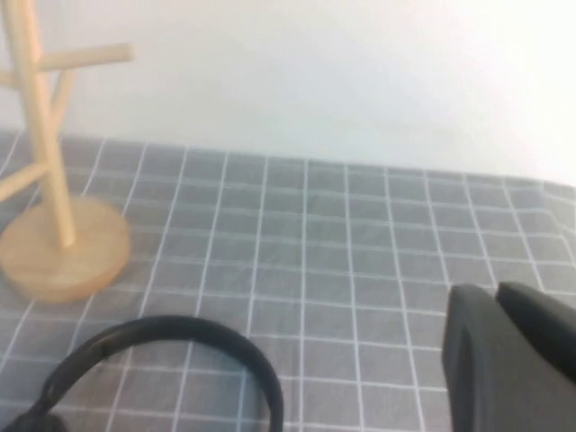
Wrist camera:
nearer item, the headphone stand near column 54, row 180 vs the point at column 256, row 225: the headphone stand near column 54, row 180
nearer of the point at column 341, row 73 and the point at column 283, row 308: the point at column 283, row 308
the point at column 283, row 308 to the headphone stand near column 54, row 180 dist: 228 mm
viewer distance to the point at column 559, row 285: 552 mm
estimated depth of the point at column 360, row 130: 650 mm
